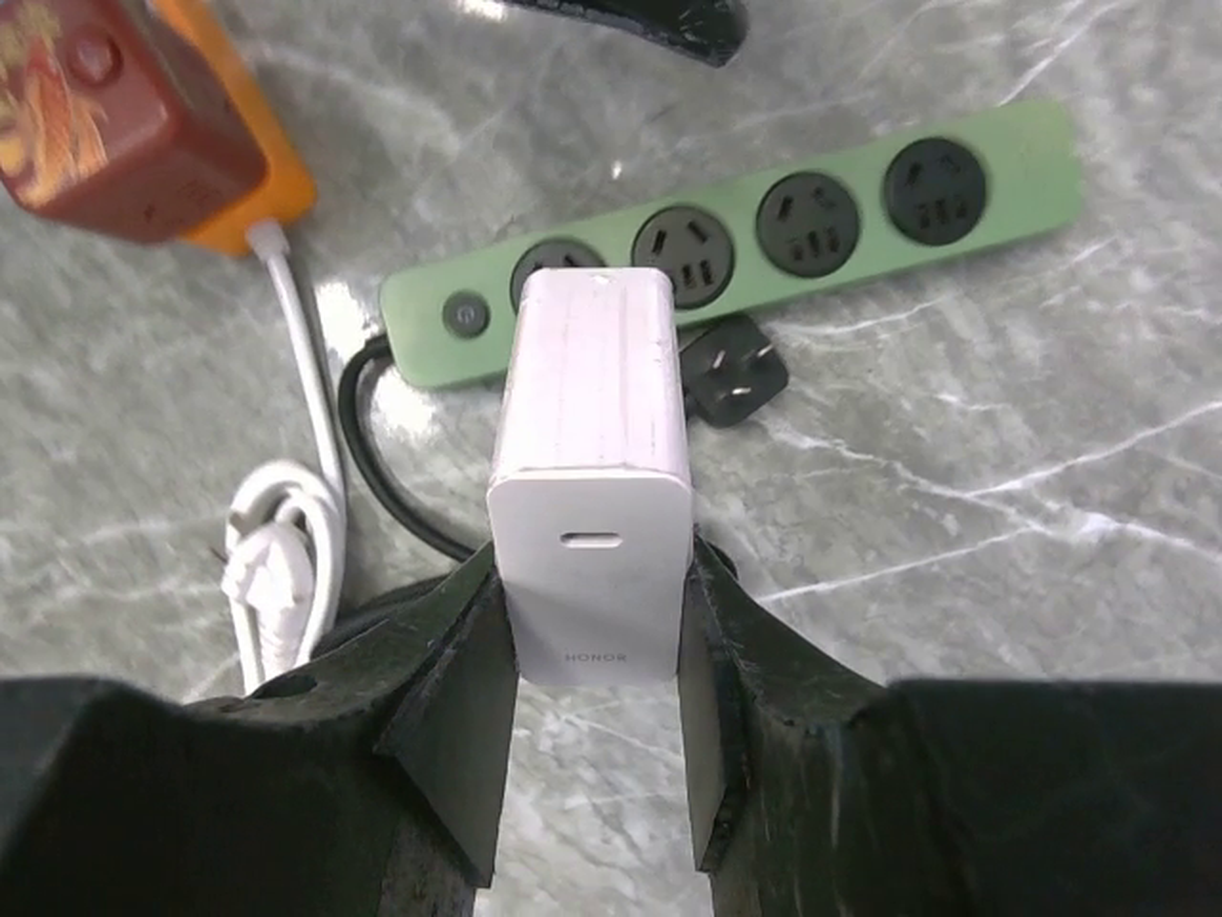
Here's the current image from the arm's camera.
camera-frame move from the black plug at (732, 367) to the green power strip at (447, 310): 10.3 centimetres left, 2.0 centimetres up and 0.8 centimetres back
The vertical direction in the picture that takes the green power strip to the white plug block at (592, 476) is down.
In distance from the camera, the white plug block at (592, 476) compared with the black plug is closer.
